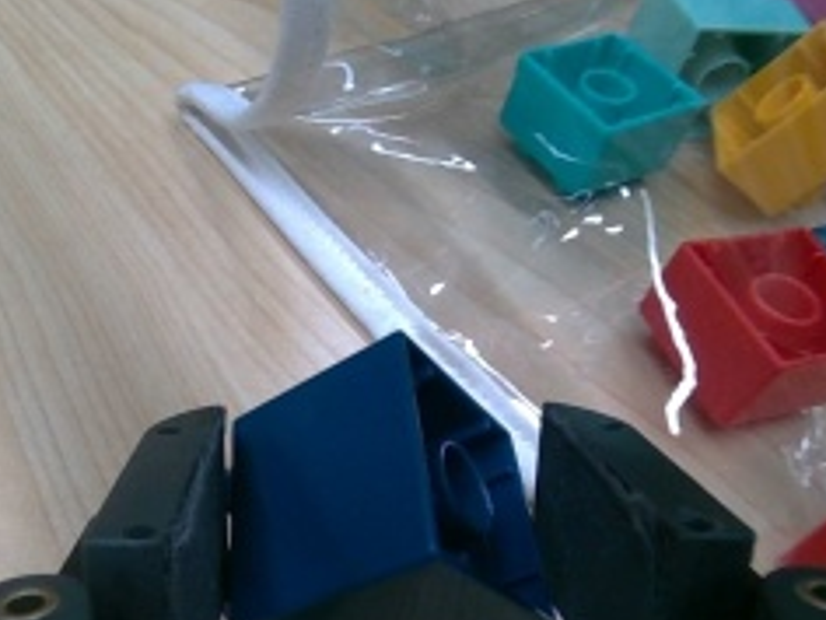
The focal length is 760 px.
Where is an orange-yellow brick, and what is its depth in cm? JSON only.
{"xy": [810, 120], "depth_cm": 16.8}
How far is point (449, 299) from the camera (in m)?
0.163
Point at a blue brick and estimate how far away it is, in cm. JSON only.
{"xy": [603, 110], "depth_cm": 17.3}
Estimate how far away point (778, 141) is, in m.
0.173
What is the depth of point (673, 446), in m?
0.148
